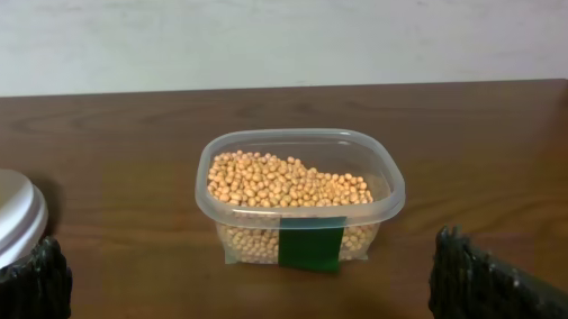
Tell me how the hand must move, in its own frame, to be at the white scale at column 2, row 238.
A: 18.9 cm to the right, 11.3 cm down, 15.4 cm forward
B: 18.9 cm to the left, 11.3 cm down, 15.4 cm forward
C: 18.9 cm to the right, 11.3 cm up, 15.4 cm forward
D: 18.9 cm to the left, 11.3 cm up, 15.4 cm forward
B
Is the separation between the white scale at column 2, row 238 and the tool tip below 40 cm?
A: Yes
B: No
A
